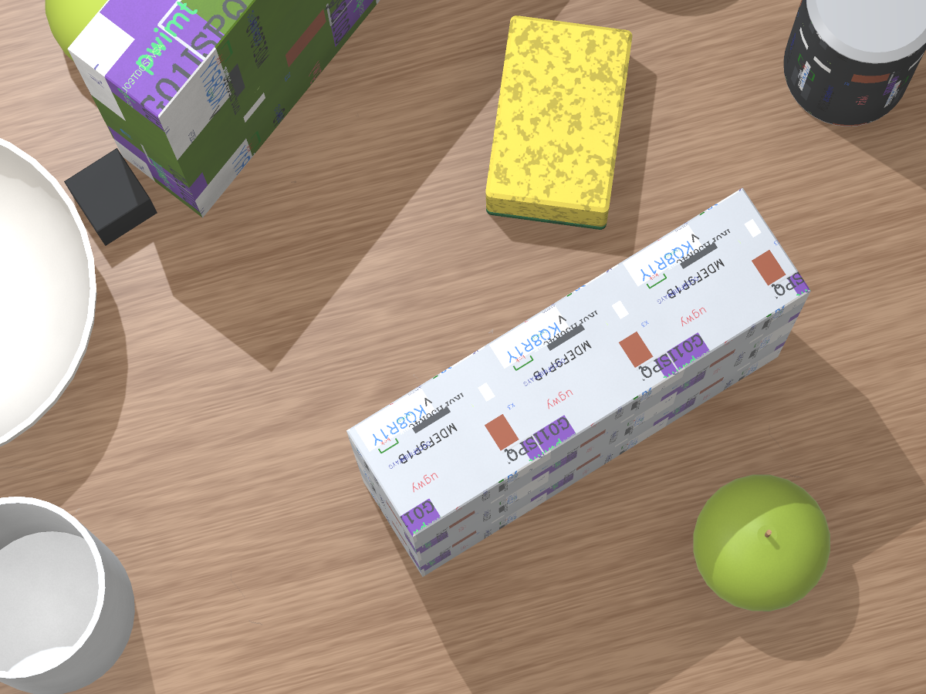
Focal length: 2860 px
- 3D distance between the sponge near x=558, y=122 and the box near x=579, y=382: 0.20 m
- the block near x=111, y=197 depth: 1.45 m
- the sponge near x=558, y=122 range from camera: 1.44 m
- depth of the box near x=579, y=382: 1.30 m
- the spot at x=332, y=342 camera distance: 1.47 m
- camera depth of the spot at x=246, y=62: 1.36 m
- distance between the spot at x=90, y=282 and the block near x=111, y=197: 0.06 m
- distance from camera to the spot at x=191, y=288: 1.47 m
